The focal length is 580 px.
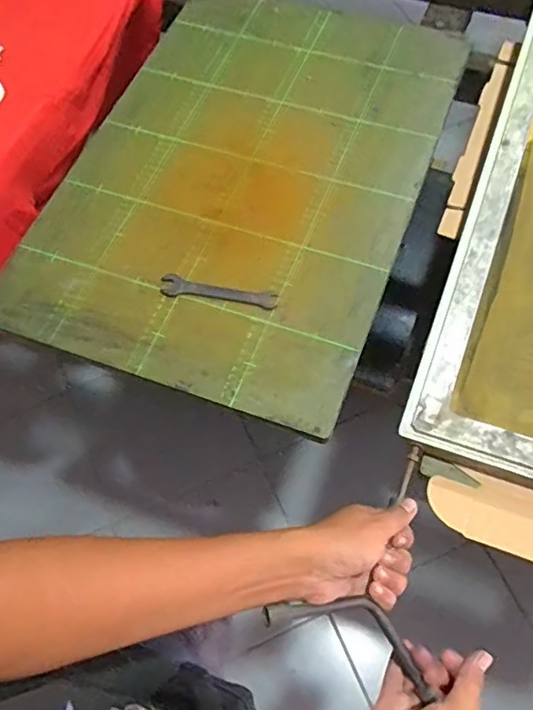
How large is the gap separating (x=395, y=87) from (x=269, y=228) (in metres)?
0.259

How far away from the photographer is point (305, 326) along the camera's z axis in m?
0.595

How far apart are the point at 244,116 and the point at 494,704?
4.733 feet

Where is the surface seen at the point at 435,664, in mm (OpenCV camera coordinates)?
(130, 239, 430)

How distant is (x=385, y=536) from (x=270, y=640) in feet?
3.121

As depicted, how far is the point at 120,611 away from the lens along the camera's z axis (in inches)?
13.93

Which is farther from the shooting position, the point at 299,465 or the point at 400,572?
the point at 299,465

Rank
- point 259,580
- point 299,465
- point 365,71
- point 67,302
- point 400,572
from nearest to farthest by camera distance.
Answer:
point 259,580 → point 400,572 → point 67,302 → point 365,71 → point 299,465

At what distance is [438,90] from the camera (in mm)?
726

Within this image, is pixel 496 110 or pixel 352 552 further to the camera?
pixel 496 110

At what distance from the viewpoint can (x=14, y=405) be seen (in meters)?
1.690

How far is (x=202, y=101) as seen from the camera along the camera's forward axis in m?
0.748

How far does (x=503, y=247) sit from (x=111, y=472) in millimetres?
1406

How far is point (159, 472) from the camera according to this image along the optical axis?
171.0cm

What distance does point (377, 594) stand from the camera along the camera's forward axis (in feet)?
1.451

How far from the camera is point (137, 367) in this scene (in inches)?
23.10

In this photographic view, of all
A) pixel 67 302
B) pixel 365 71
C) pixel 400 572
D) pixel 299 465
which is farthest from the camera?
pixel 299 465

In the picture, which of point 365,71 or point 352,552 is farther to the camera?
point 365,71

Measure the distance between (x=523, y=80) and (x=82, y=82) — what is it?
55.9 centimetres

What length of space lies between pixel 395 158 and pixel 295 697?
3.768 feet

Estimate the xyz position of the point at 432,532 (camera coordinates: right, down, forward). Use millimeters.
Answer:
(406, 433, 1377)

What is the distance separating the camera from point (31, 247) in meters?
0.640

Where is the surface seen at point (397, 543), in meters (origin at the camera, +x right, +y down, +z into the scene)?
(0.109, 0.158, 0.470)
